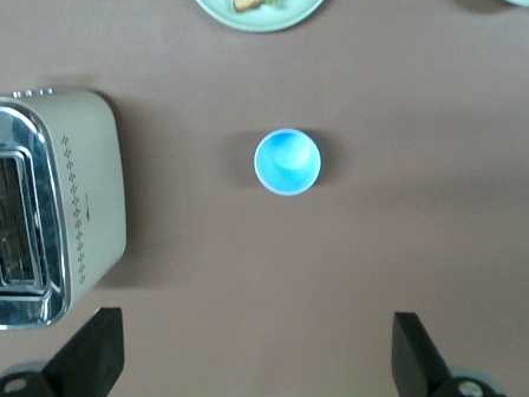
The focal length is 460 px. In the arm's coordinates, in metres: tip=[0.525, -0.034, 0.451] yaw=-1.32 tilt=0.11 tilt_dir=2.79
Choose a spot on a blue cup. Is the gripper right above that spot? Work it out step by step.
Blue cup: pixel (287, 157)
Where the gripper would land: (300, 150)
Offset right in the picture ≈ -0.017 m
Offset up in the picture ≈ -0.010 m
Picture right, in the arm's axes = (cos(yaw), sin(yaw)) = (cos(-1.32), sin(-1.32)) = (0.248, -0.969)
Picture up, in the arm's axes = (-sin(yaw), cos(yaw)) = (0.969, 0.248)
Move = offset right * picture right + offset up * picture up = -0.017 * (0.248, -0.969) + (-0.010) * (0.969, 0.248) = (-0.014, 0.014) m
Goal = tip + move = (0.525, -0.034) + (-0.014, 0.014) = (0.511, -0.020) m
Length of the move = sqrt((-0.014)^2 + 0.014^2) = 0.01980 m
Lined up (within 0.02 m)? 0.01980 < 0.02, so yes
